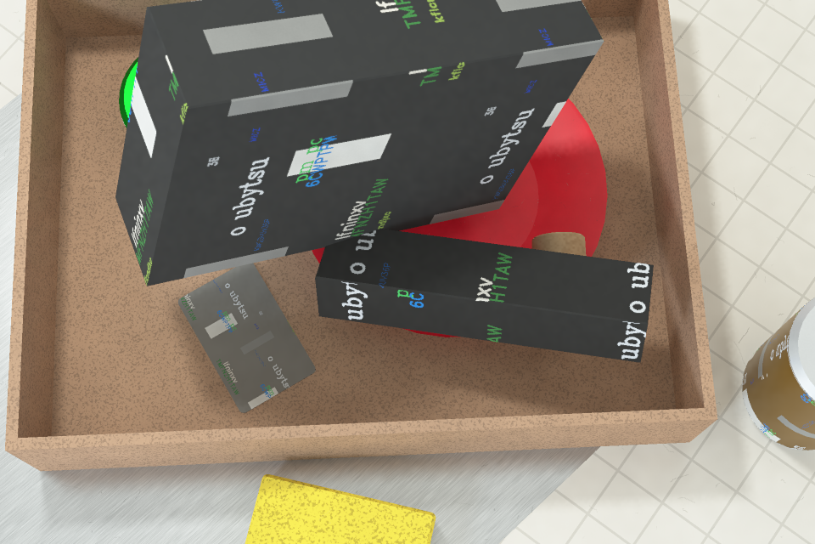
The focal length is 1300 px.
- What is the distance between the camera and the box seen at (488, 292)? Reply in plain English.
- The distance from the camera to the box seen at (488, 292) is 28.9 inches.
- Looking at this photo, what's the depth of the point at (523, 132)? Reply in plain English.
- The point at (523, 132) lies at roughly 28.8 inches from the camera.
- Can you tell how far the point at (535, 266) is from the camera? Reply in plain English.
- The point at (535, 266) is at a depth of 29.4 inches.
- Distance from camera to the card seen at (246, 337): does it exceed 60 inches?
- No.
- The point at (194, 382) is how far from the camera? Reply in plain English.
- The point at (194, 382) appears at a camera distance of 31.9 inches.
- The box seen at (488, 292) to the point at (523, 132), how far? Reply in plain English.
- The 3D distance between the box seen at (488, 292) and the point at (523, 132) comes to 3.6 inches.
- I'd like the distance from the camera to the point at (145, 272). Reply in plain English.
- From the lens, the point at (145, 272) is about 28.1 inches away.
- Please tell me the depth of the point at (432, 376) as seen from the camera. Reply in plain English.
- The camera is separated from the point at (432, 376) by 32.0 inches.
